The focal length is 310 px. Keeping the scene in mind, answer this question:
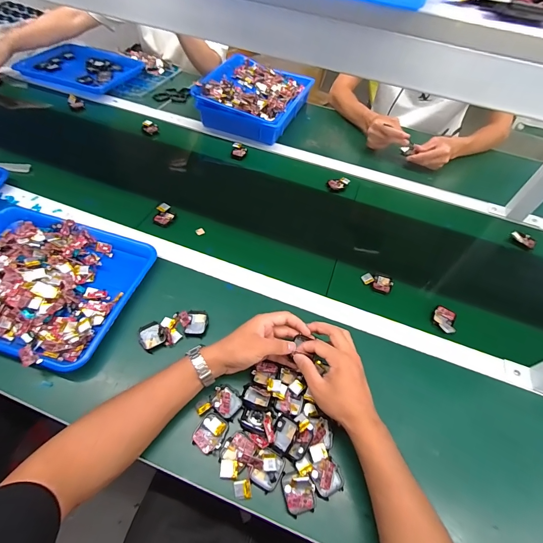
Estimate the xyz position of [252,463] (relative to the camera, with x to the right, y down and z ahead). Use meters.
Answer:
(-0.024, 0.245, 0.395)

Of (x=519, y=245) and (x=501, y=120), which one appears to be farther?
(x=501, y=120)

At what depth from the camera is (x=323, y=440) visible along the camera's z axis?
1.401ft

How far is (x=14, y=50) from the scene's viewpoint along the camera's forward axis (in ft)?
2.98

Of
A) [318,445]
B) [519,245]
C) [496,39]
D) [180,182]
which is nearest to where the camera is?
[496,39]

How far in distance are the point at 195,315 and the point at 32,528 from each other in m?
0.30

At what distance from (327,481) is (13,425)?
61.8cm

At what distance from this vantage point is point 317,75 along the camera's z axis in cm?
219.0

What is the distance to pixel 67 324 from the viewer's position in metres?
0.47

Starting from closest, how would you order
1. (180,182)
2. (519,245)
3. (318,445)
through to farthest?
1. (318,445)
2. (519,245)
3. (180,182)

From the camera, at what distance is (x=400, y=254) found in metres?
1.11

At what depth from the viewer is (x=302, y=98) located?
93.1cm

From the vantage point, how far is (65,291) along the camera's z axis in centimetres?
51.3

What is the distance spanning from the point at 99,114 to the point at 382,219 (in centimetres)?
94.5

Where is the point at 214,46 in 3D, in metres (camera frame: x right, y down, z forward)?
(-0.181, -0.713, 0.982)

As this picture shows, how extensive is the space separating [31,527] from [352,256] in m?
1.06

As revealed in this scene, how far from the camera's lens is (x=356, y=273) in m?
0.61

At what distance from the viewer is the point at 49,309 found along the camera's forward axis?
490 millimetres

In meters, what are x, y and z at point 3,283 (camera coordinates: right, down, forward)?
(-0.420, 0.019, 0.487)

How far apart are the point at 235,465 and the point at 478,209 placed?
768 millimetres

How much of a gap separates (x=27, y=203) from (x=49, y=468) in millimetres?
535

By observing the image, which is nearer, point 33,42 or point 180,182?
point 33,42

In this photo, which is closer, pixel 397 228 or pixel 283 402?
pixel 283 402
